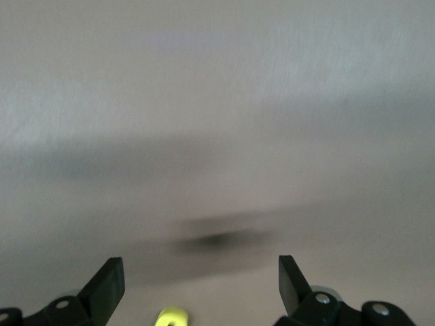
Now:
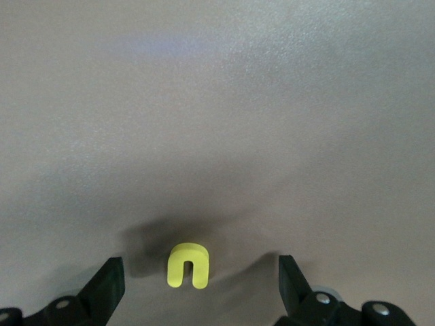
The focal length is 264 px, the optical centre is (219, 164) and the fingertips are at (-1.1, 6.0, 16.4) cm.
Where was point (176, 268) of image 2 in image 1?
[161, 323]
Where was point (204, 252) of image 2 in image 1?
[185, 316]
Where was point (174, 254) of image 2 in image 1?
[162, 316]
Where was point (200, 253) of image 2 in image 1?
[182, 317]
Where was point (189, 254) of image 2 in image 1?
[174, 316]
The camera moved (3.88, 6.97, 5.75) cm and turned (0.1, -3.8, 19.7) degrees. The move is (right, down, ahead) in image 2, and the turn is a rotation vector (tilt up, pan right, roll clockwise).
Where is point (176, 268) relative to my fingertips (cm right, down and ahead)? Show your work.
In image 1: (161, 323)
Lens distortion: small
Corrected for the turn = (161, 323) rotated by (-0.1, 3.8, -19.7) degrees = (235, 330)
Shift in y = 330 - 268 = 62 px
Pixels from centre = 330 - 164 = 166 px
Depth = (focal length · move down - pixels from centre · move ahead) / shift = (264 · 6.97 - 166 · 5.75) / 62 = (1840.08 - 954.5) / 62 = 885.58 / 62 = 14.3 cm
Right of the camera = (x - centre x) · depth / focal length = (176 - 219) · 14.3 / 264 = -2.3 cm
Down from the camera = (y - centre y) · depth / focal length = (268 - 164) · 14.3 / 264 = 5.6 cm
Offset = (right, down, depth) - fingertips = (-2.3, 5.6, 14.3) - (-1.1, 6.0, 16.4) = (-1.2, -0.4, -2.1) cm
If I closed now, would that point be between the fingertips? yes
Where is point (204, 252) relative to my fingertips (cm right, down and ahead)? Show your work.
In image 1: (185, 316)
Lens distortion: small
Corrected for the turn = (185, 316) rotated by (-0.1, 3.8, -19.7) degrees = (256, 316)
Shift in y = 316 - 252 = 64 px
Pixels from centre = 316 - 164 = 152 px
Depth = (focal length · move down - pixels from centre · move ahead) / shift = (264 · 6.97 - 152 · 5.75) / 64 = (1840.08 - 874) / 64 = 966.08 / 64 = 15.1 cm
Right of the camera = (x - centre x) · depth / focal length = (204 - 219) · 15.1 / 264 = -0.9 cm
Down from the camera = (y - centre y) · depth / focal length = (252 - 164) · 15.1 / 264 = 5.0 cm
Offset = (right, down, depth) - fingertips = (-0.9, 5.0, 15.1) - (-1.1, 6.0, 16.4) = (0.2, -1.0, -1.3) cm
If I closed now, would that point be between the fingertips? yes
